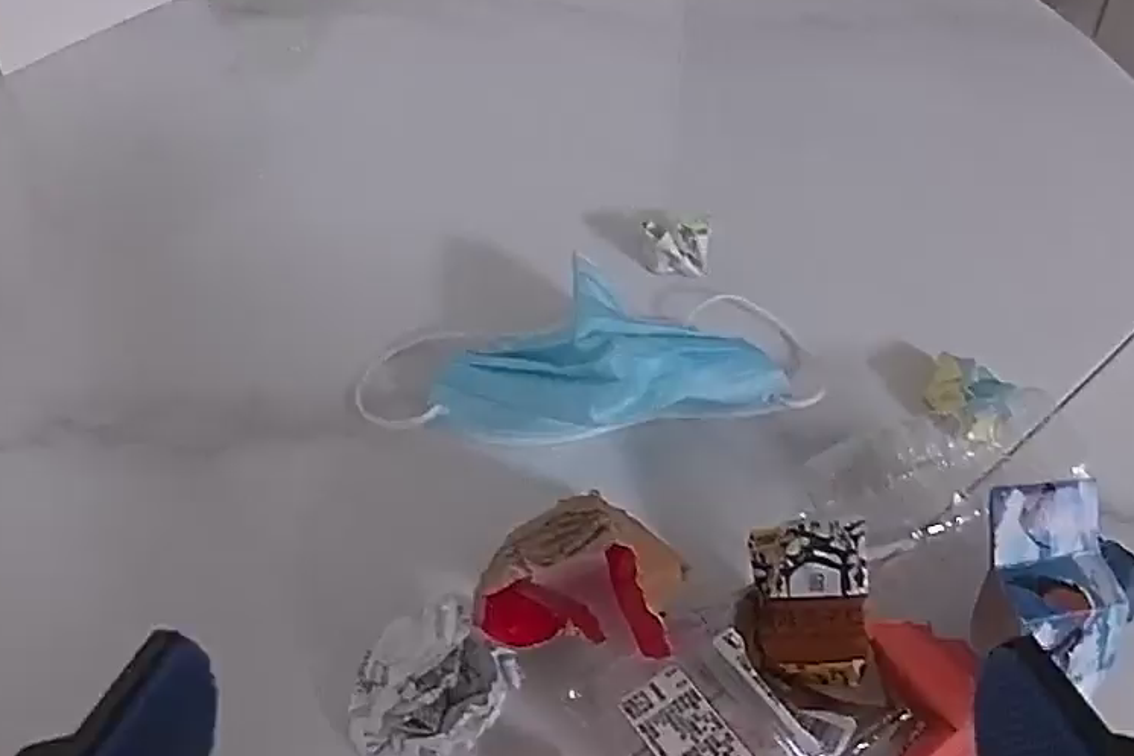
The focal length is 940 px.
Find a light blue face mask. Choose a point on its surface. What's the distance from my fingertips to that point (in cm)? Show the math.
Where the fingertips would meet: pixel (590, 642), depth ≈ 13.1 cm
Light blue face mask: pixel (605, 371), depth ≈ 38.0 cm
Ahead = object depth - fingertip depth = 38.0 - 13.1 = 24.9 cm
Right of the fingertips ≈ 0.6 cm
Down from the fingertips ≈ -4.5 cm
Straight-line distance = √(ahead² + right² + down²) = √(24.9² + 0.6² + (-4.5)²) = 25.3 cm
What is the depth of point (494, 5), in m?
0.661
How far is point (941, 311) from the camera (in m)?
0.470
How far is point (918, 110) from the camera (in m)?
0.586
